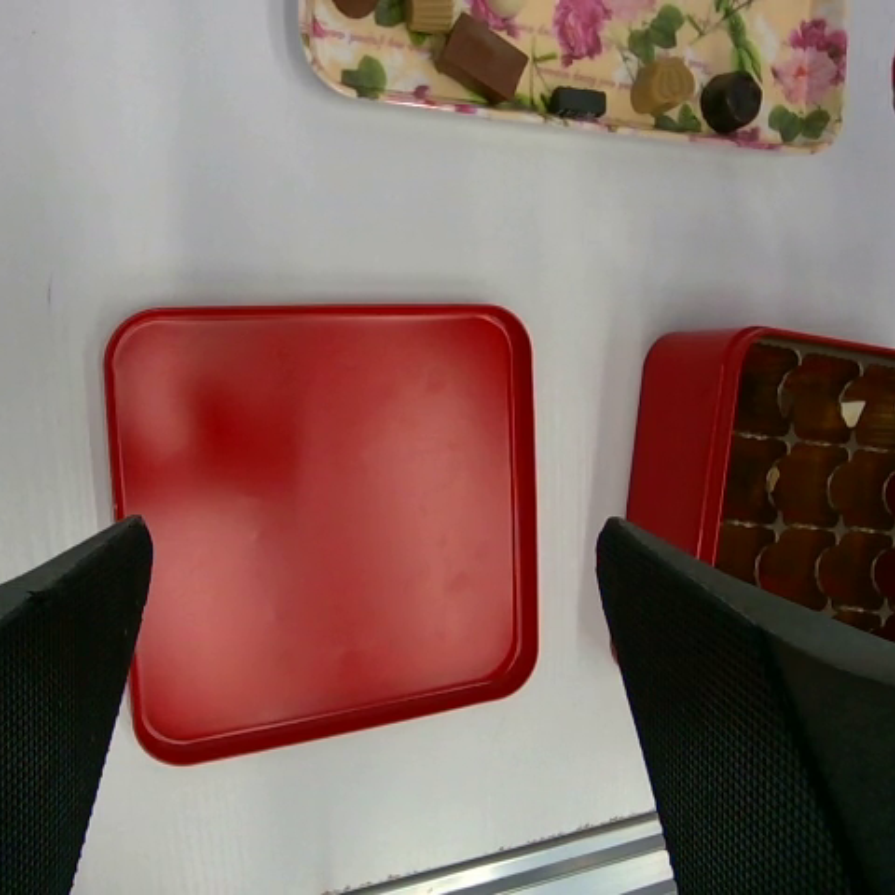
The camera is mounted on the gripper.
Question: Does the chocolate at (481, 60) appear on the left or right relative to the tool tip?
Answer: right

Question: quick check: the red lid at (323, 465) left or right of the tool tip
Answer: left

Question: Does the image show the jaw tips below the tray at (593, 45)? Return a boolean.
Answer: true

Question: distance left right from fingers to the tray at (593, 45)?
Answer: right: 0.102 metres

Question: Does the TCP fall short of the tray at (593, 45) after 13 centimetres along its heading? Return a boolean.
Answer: true

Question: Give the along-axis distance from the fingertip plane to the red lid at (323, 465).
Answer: 0.117 metres

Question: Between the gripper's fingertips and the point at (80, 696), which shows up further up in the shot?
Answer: the gripper's fingertips

